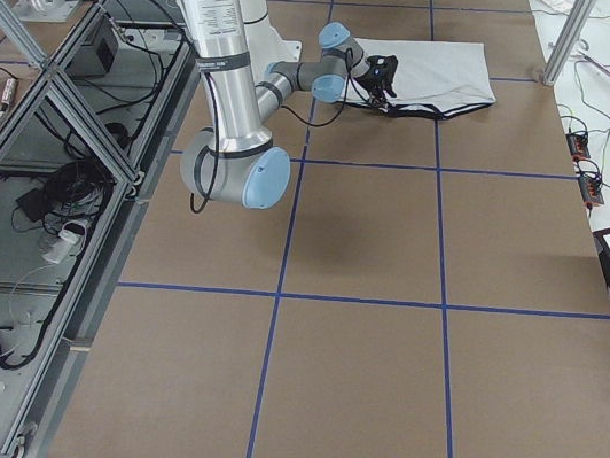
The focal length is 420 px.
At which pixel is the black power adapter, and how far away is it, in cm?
(34, 204), 197.9 cm
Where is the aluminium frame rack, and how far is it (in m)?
(87, 131), 1.795 m
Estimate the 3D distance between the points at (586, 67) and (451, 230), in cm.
100.5
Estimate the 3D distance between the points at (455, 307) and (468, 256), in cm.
14.0
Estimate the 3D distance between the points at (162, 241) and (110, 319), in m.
0.211
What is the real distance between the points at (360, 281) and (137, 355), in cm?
52.7
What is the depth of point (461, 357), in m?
0.942
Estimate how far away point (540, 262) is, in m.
1.070
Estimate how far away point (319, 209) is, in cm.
115.9
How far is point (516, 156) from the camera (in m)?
1.268
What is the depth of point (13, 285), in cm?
177.9
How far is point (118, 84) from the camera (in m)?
2.464
